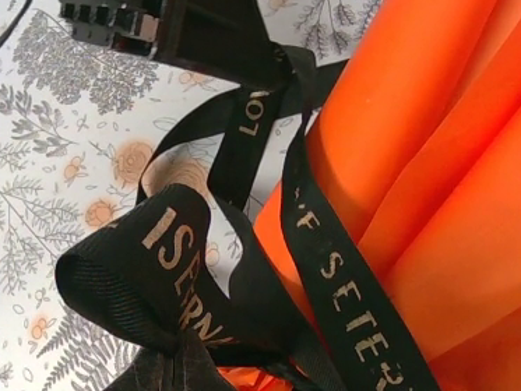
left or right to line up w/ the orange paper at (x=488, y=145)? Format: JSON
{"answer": "right"}
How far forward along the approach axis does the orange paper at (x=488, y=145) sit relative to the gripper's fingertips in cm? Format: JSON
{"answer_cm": 5.3}
